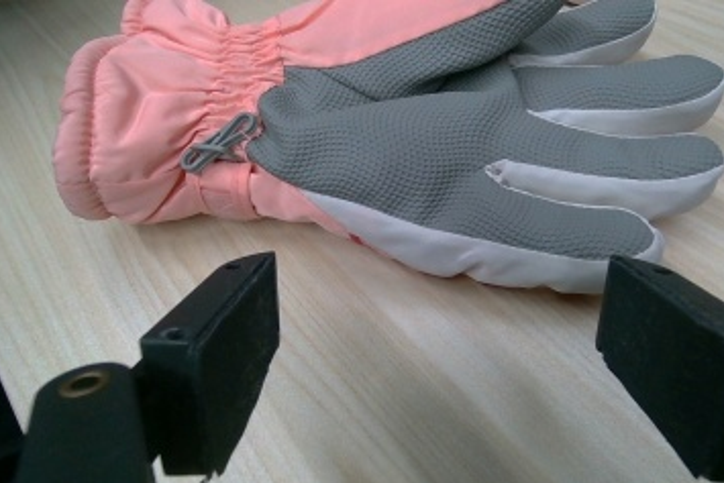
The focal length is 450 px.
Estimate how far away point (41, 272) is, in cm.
16.5
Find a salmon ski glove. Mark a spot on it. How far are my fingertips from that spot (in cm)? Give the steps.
Where the fingertips would meet: at (430, 270), depth: about 11.2 cm
Salmon ski glove: at (349, 117), depth: about 13.2 cm
Forward = object depth - fingertip depth = 13.2 - 11.2 = 2.0 cm
Right of the fingertips: about -2.2 cm
Down from the fingertips: about -4.4 cm
Distance = sqrt(forward^2 + right^2 + down^2) = sqrt(2.0^2 + (-2.2)^2 + (-4.4)^2) = 5.3 cm
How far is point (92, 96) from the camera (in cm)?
13.2
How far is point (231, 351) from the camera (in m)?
0.074
